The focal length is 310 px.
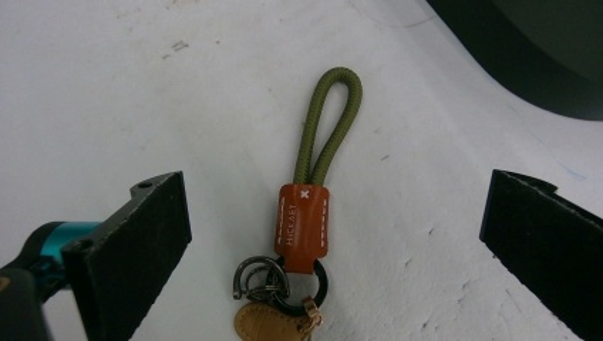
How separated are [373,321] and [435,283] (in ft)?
0.113

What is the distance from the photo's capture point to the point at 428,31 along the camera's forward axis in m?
0.176

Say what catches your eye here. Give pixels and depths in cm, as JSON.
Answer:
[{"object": "keychain", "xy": [305, 219], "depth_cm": 13.9}]

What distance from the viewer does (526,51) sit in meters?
0.147

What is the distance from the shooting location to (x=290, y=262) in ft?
0.444

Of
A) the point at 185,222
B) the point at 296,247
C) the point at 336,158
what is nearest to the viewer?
the point at 185,222

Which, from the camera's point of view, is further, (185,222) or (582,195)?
(582,195)

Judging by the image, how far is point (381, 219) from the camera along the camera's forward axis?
151 millimetres

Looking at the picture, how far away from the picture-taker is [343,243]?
14.8 centimetres

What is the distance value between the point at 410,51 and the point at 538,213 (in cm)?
12.5

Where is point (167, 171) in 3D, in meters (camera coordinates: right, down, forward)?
(-0.067, 0.001, 0.155)

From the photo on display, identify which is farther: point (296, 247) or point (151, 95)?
point (151, 95)

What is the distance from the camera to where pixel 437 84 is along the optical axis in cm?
16.9

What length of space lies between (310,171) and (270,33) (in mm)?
84

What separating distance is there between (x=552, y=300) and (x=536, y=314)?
0.301 feet

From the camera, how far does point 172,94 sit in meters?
0.165

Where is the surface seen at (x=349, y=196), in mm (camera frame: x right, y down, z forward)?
(24, 13, 154)

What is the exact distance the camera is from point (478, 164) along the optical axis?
0.520ft
